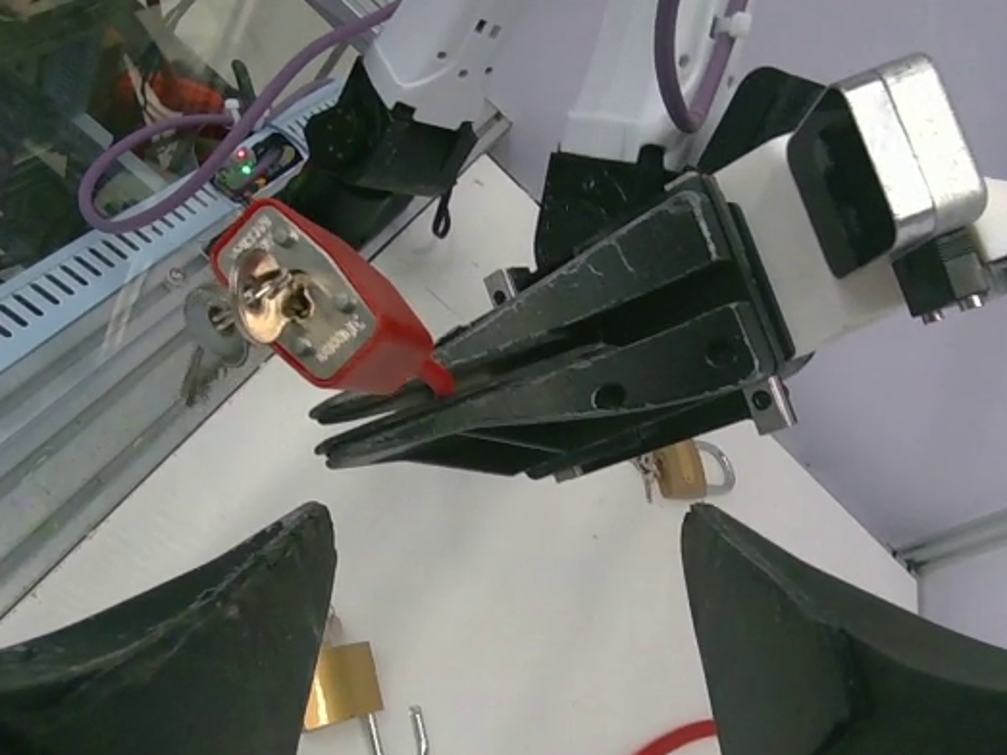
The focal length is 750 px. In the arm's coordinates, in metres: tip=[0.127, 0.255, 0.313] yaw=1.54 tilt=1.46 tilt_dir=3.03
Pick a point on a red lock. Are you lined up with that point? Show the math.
Red lock: at (349, 334)
Spot straight below the gripper: (153, 738)
Gap right in the picture ~ -0.045 m (measured parallel to the ground, though from here the point appears right of the landing spot)
Gap up in the picture ~ 0.016 m
Picture right, in the arm's axes = (cos(yaw), sin(yaw)) = (cos(1.54), sin(1.54)) = (0.031, 1.000)
Picture up, in the arm's axes = (-sin(yaw), cos(yaw)) = (-1.000, 0.031)
Move = gap right * picture right + gap up * picture up = -0.045 * (0.031, 1.000) + 0.016 * (-1.000, 0.031) = (-0.017, -0.045) m
New position = tip + move = (0.127, 0.255) + (-0.017, -0.045) = (0.110, 0.210) m
Length of the move = sqrt((-0.017)**2 + (-0.045)**2) = 0.048 m
Lined up (within 0.02 m)? 0.048 >= 0.02, so no
